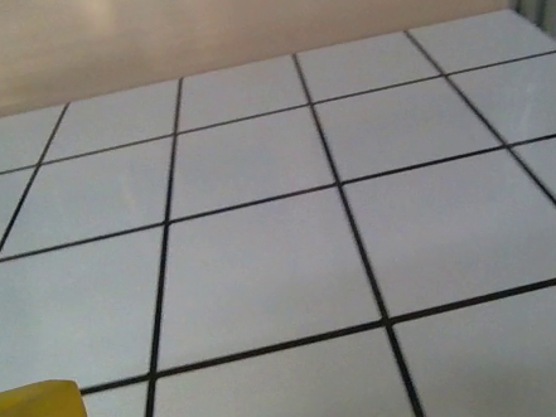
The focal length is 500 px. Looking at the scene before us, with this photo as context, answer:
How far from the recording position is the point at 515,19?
40.8cm

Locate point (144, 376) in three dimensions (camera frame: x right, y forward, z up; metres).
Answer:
(-0.055, 0.209, -0.070)

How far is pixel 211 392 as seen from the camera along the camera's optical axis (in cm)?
19.6

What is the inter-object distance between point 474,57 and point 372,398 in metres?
0.288

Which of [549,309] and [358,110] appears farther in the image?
[358,110]

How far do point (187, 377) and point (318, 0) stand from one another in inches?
14.05

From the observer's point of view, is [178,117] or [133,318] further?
[178,117]

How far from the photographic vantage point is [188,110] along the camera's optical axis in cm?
39.0

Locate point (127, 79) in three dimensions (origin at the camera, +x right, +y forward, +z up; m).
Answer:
(-0.136, 0.468, 0.117)

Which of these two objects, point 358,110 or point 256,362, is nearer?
point 256,362

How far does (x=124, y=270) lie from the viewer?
262 millimetres

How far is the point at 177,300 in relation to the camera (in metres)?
0.238

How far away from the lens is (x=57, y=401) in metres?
0.088

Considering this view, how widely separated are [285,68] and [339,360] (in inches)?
11.11

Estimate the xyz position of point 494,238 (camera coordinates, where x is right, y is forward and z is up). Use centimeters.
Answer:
(10.2, 22.6, -1.4)

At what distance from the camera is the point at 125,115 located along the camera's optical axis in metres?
0.403

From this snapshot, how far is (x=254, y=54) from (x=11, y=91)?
0.220 m

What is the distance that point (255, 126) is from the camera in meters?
0.350

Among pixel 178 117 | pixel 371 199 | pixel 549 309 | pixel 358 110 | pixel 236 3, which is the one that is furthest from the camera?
pixel 236 3

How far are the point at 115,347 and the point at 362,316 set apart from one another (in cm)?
11.0

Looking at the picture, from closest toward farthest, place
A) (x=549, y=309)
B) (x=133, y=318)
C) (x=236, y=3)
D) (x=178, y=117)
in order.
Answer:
(x=549, y=309) → (x=133, y=318) → (x=178, y=117) → (x=236, y=3)

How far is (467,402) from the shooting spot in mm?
170

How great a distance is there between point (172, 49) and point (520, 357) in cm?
38.9
